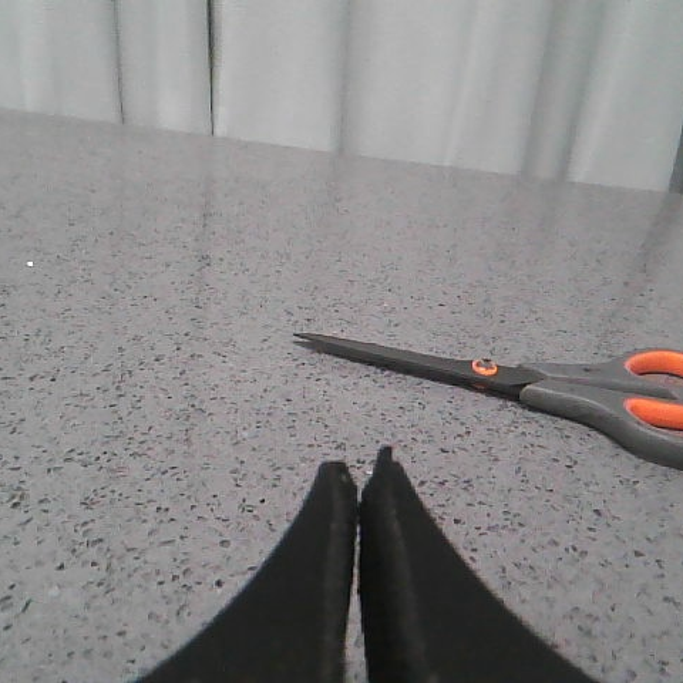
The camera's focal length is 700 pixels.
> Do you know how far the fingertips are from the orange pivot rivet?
7.2 inches
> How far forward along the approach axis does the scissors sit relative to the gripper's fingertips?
6.1 inches
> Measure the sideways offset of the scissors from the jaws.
Right: 4.7 inches
